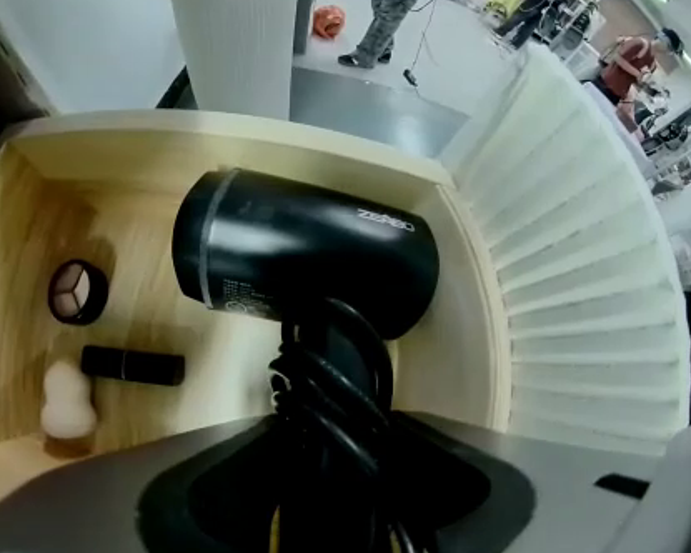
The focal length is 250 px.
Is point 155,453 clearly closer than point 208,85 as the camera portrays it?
Yes

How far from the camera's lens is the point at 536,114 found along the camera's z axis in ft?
0.246

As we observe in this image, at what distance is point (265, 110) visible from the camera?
62.5 cm

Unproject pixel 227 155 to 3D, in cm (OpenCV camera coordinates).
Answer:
(-6.0, -6.4, 11.7)

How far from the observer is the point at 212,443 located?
68mm

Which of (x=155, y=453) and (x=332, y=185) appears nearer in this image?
(x=155, y=453)

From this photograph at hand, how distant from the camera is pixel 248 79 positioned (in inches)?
20.14

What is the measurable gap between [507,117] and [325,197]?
86mm

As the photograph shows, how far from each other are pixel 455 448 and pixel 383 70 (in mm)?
1750

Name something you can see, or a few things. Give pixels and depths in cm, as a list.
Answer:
- black hair dryer (300,255): 10.7 cm

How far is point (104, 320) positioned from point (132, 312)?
0.026 metres

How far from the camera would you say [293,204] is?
0.356ft

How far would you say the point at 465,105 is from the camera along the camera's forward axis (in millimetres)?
1262

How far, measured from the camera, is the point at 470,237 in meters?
0.121

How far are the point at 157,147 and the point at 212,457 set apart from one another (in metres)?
0.147

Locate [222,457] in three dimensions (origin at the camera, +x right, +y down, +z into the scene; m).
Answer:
(-0.038, 0.056, 0.061)

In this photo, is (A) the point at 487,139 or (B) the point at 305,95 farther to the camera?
(B) the point at 305,95

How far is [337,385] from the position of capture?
0.094 meters
